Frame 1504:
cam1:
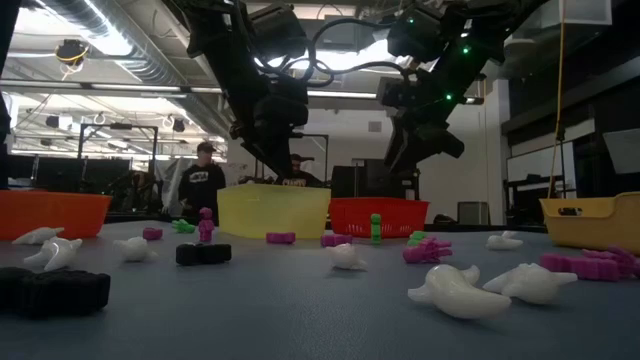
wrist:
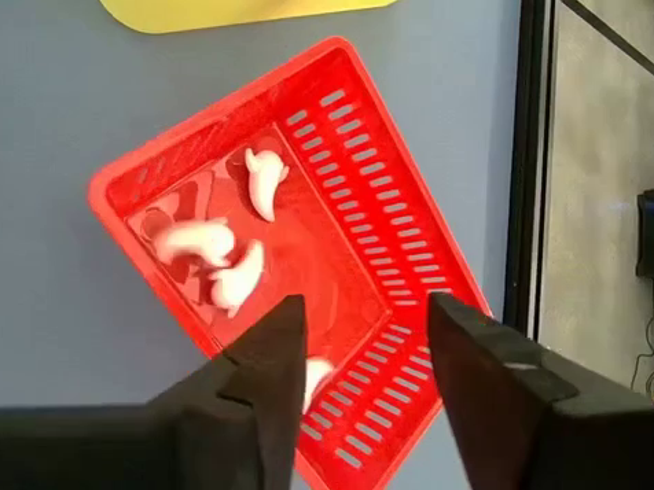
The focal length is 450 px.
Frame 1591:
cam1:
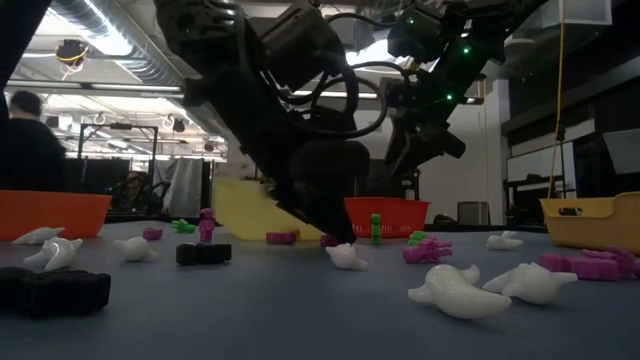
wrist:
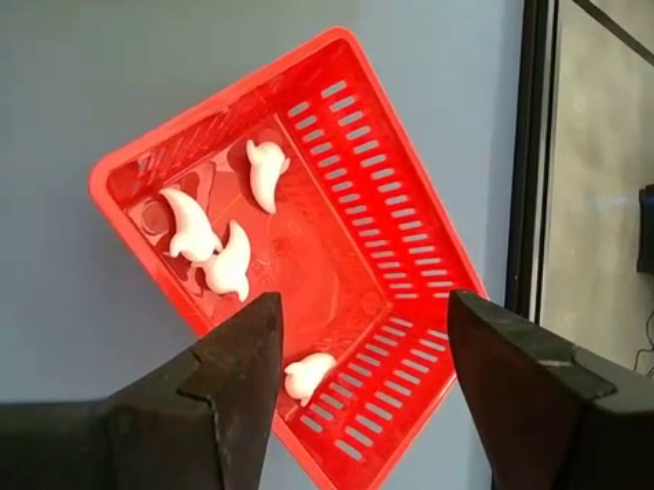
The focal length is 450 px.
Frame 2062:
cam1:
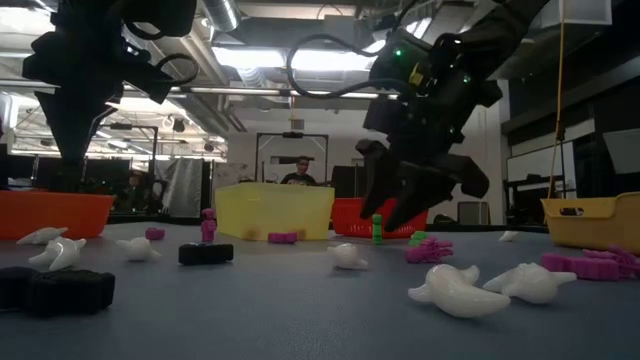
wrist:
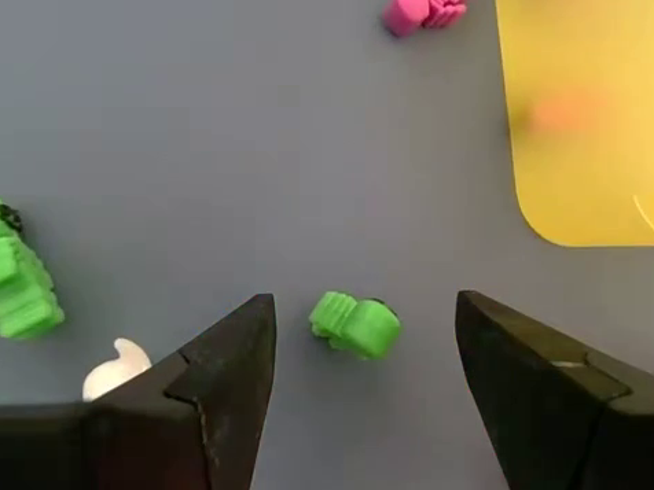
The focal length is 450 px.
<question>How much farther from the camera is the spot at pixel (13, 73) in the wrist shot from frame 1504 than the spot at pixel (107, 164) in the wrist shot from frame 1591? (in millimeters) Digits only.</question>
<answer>38</answer>
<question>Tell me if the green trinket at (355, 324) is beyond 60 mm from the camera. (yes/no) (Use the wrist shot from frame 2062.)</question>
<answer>yes</answer>
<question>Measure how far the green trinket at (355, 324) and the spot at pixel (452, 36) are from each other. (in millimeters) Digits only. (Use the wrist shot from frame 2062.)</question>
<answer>112</answer>
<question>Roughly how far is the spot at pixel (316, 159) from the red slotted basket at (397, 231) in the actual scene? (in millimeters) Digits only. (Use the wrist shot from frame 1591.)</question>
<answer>52</answer>
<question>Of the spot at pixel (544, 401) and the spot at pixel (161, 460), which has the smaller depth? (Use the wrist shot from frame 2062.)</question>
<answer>spot at pixel (161, 460)</answer>
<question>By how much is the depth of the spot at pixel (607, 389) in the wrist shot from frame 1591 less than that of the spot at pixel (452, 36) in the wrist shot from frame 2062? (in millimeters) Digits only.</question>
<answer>94</answer>
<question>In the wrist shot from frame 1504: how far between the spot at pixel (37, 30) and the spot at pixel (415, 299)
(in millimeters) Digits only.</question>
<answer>199</answer>
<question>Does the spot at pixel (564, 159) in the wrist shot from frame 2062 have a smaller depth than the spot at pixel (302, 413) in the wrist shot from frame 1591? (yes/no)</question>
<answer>yes</answer>
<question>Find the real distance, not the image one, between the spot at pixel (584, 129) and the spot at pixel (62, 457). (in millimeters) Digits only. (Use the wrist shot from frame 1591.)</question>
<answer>2165</answer>
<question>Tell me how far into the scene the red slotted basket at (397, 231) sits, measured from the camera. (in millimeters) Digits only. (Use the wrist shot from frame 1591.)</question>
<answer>216</answer>
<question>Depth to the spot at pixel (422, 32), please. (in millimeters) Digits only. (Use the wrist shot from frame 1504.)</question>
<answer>277</answer>
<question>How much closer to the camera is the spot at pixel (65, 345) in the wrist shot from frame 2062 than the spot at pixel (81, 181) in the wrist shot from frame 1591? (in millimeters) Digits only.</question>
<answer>57</answer>
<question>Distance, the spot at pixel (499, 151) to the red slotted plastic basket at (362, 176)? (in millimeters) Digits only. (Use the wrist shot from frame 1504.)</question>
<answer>159</answer>
